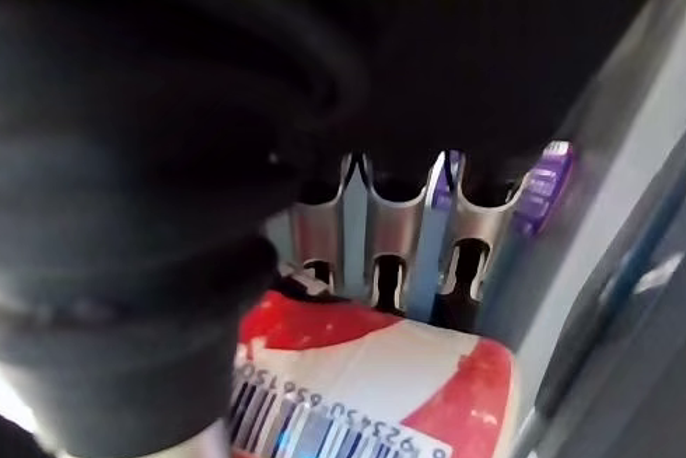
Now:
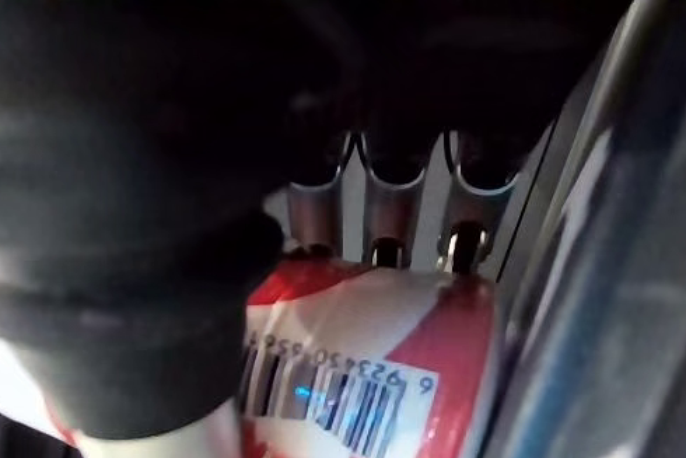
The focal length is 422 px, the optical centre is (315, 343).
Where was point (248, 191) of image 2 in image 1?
on the gripper
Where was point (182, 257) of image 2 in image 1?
on the gripper
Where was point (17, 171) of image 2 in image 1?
on the gripper
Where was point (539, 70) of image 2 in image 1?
on the gripper
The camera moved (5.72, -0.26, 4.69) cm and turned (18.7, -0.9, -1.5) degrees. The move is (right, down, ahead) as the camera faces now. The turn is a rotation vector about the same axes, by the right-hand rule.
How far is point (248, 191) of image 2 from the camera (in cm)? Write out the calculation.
Match in image 1: it moves with the camera, so can't triangulate
Estimated depth ≈ 5.7 cm
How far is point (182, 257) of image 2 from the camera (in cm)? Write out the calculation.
Match in image 1: it moves with the camera, so can't triangulate
Estimated depth ≈ 5.5 cm
